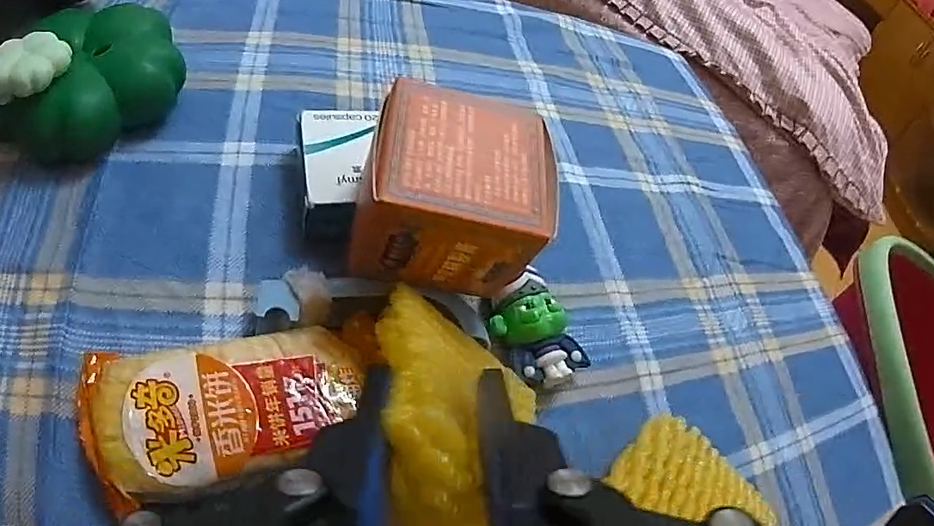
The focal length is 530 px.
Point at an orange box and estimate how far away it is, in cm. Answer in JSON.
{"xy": [460, 176], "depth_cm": 13.5}
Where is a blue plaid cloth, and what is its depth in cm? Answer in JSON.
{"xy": [21, 262], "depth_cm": 14.3}
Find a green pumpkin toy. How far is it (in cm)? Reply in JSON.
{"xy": [83, 79], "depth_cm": 16.3}
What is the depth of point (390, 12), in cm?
29.2
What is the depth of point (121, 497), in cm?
10.5
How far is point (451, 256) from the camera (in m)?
0.144
